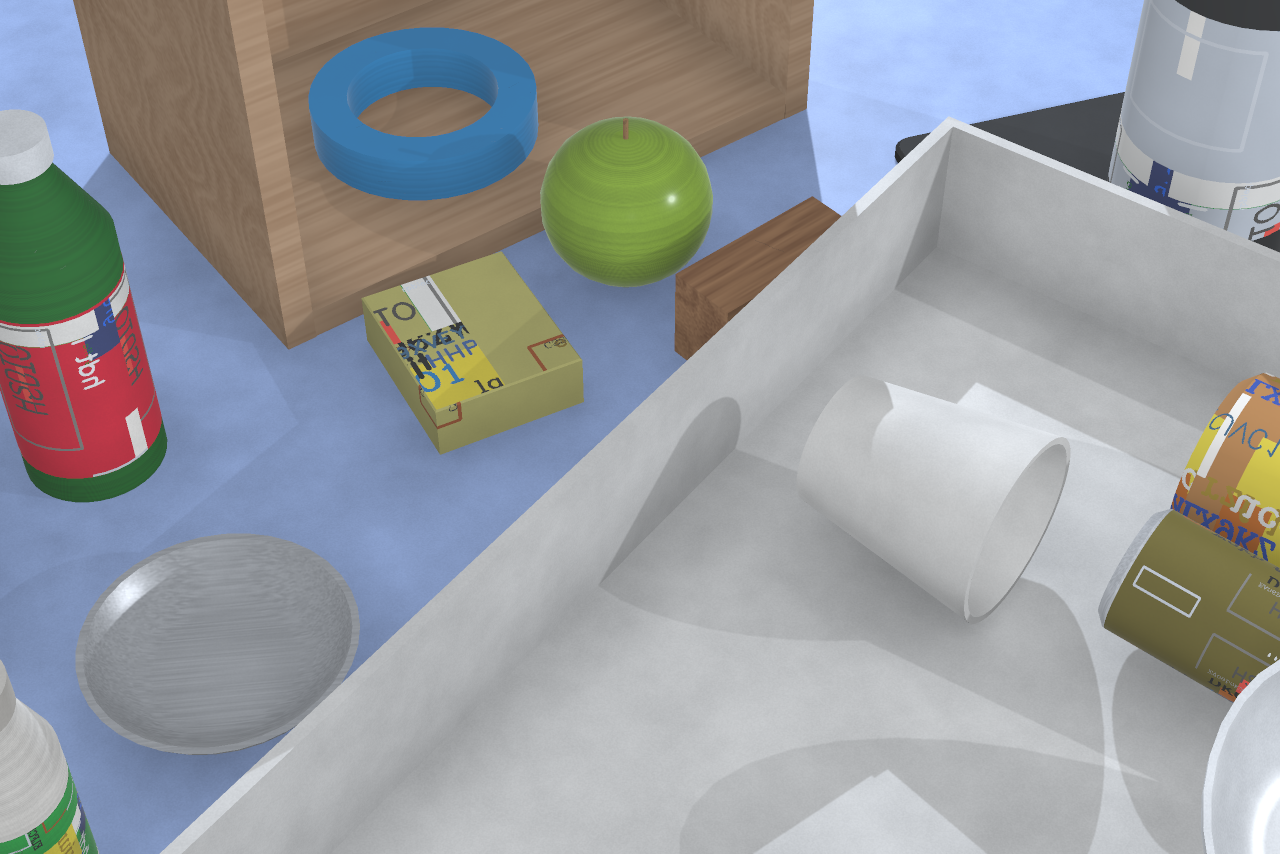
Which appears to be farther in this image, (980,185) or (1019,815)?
(980,185)

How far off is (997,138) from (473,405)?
10.63 inches

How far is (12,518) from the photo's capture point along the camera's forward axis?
0.84 metres

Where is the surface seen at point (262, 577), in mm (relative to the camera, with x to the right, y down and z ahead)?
(-154, 61, 804)

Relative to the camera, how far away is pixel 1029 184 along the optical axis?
0.90m

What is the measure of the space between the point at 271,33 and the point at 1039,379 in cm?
44.3

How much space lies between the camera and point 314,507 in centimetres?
84.5

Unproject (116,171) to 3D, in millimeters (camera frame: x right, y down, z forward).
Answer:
(-268, -131, 1010)

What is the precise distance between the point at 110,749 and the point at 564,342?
0.26 metres

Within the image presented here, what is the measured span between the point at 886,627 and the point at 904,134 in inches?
13.16

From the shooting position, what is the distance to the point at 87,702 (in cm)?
74.6

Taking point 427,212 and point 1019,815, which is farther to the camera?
point 427,212

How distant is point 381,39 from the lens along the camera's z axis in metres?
1.02

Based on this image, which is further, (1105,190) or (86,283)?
(1105,190)

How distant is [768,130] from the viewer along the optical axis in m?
1.03

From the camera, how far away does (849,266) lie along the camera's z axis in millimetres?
881

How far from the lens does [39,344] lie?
2.566ft
